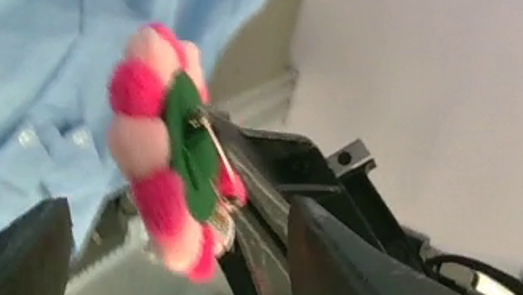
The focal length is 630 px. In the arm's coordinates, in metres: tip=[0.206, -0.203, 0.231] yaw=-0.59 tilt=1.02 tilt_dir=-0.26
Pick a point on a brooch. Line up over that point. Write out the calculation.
Brooch: pixel (173, 154)
Where the gripper would land: (166, 207)
Error right in the picture ≈ 0.012 m
Error up in the picture ≈ 0.006 m
Picture right, in the arm's axes = (cos(yaw), sin(yaw)) = (cos(-0.59), sin(-0.59)) = (0.831, -0.556)
Picture up, in the arm's axes = (-sin(yaw), cos(yaw)) = (0.556, 0.831)
Move = error right * picture right + error up * picture up = 0.012 * (0.831, -0.556) + 0.006 * (0.556, 0.831) = (0.013, -0.002) m
New position = tip + move = (0.206, -0.203) + (0.013, -0.002) = (0.219, -0.205) m
Length of the move = sqrt(0.013^2 + (-0.002)^2) = 0.013 m
Already lined up (within 0.02 m)? 0.013 < 0.02, so yes
